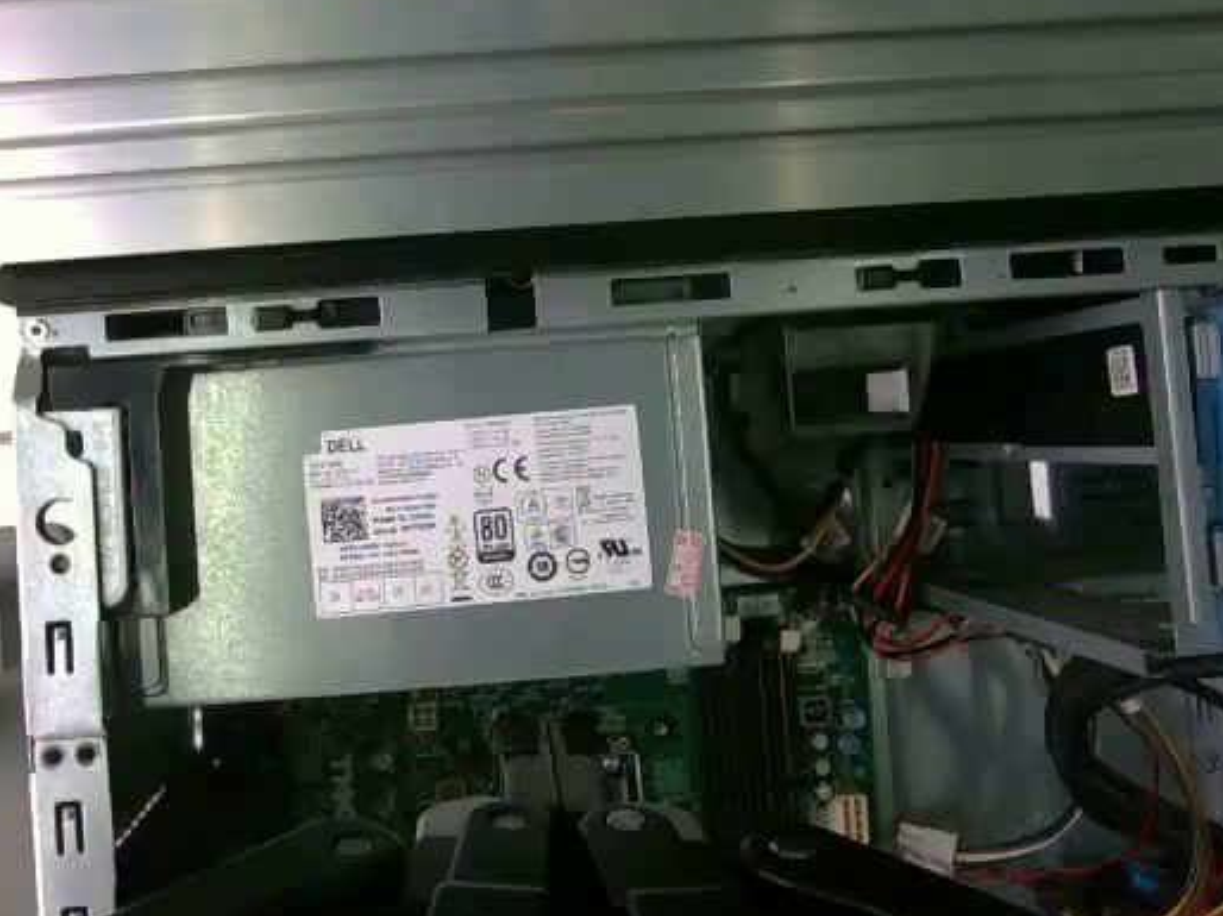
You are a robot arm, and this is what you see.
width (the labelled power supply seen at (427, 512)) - 77 millimetres
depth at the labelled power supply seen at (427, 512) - 216 millimetres
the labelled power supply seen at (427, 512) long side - 118 millimetres
